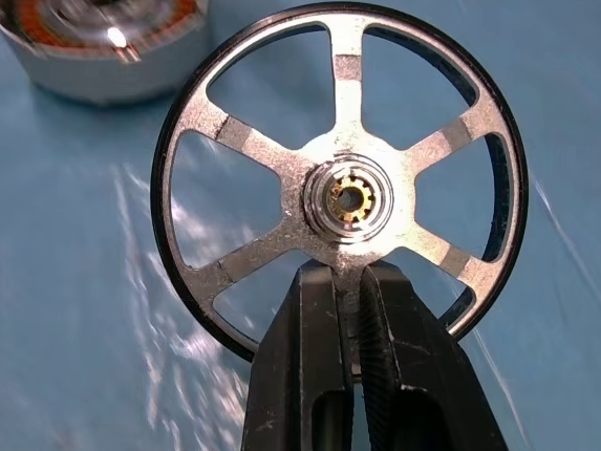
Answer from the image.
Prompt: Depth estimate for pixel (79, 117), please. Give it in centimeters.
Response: Maybe 17.7 centimeters.

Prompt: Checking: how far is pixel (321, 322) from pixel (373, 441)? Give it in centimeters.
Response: It's about 2.2 centimeters.

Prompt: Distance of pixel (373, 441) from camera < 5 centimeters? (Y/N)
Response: N.

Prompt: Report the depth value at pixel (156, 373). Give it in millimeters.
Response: 133 millimeters, roughly.

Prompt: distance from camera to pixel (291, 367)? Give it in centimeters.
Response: Pixel (291, 367) sits about 6.4 centimeters away.

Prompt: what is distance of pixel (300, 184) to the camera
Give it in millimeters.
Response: It's roughly 94 millimeters from the lens.

